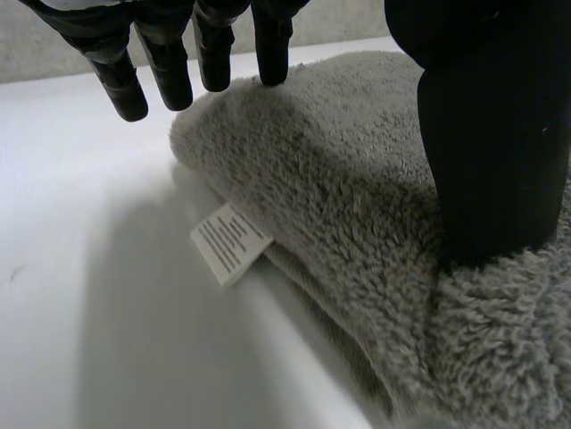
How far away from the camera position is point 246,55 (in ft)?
2.114

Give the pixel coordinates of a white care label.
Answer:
[231,244]

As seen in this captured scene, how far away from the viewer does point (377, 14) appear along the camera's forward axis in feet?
2.309

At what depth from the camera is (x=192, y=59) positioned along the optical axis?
60.6 cm

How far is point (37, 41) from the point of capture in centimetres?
50.5

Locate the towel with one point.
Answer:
[339, 197]

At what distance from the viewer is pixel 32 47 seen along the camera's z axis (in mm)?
506
